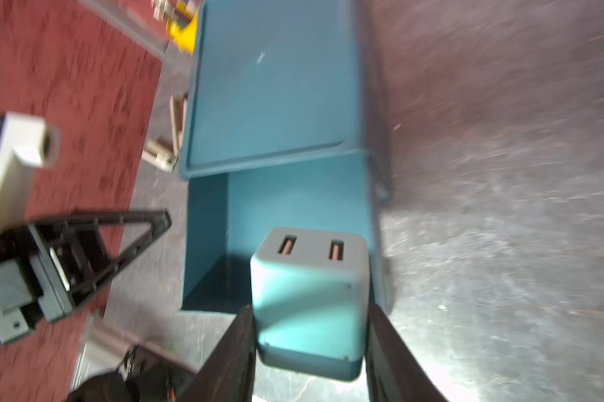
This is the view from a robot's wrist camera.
1. How far should the jaws open to grab the held teal-blue plug at pixel (310, 291)?
[A] 5.7 cm
[B] 3.9 cm
[B] 3.9 cm
